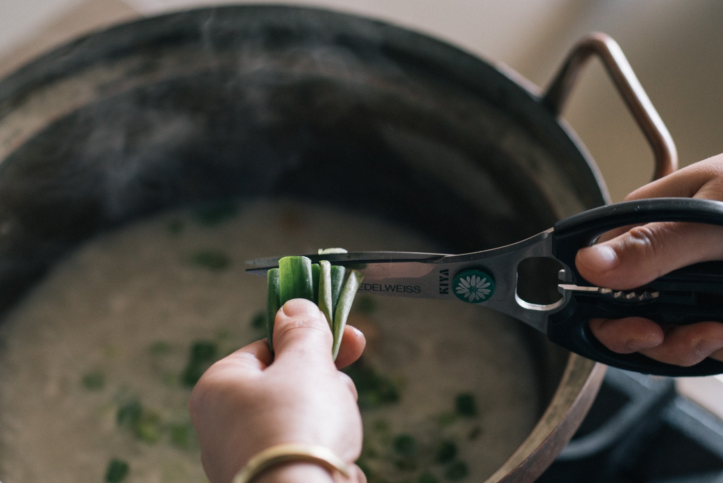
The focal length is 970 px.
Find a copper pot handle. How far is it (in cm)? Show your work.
Position in the image: (623, 88)
Opposite edges: (571, 50), (676, 155)
Size in pixels = √((676 - 571)² + (155 - 50)²) = 148 px
Physical size ≈ 7.1 cm
Depth = focal length · physical size / size in pixels = 970 · 7.1 / 148 = 46.5 cm
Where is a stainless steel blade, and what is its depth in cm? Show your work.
Position in the image: (444, 272)
Opposite edges: (253, 261), (568, 281)
Size in pixels = √((568 - 253)² + (281 - 261)²) = 316 px
Physical size ≈ 12.8 cm
Depth = focal length · physical size / size in pixels = 970 · 12.8 / 316 = 39.3 cm
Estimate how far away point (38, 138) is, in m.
0.521
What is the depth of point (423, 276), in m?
0.394
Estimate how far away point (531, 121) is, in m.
0.501
